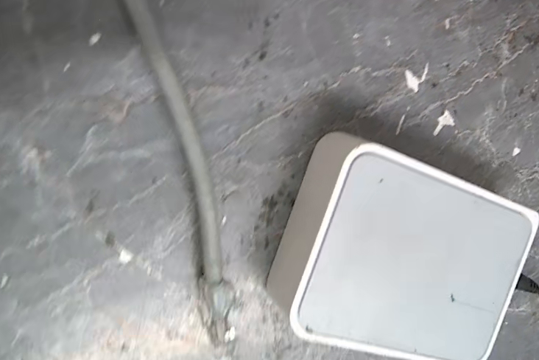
Q1. To crop this photo so the white switch is cut out but the plug stays in, which side should be trimmed: right or left?
[A] right
[B] left
A1. [A] right

Q2. Suppose the white switch and the plug swapped positions. From the camera's view, which side of the white switch would the plug sit on, right or left?
[A] left
[B] right
A2. [B] right

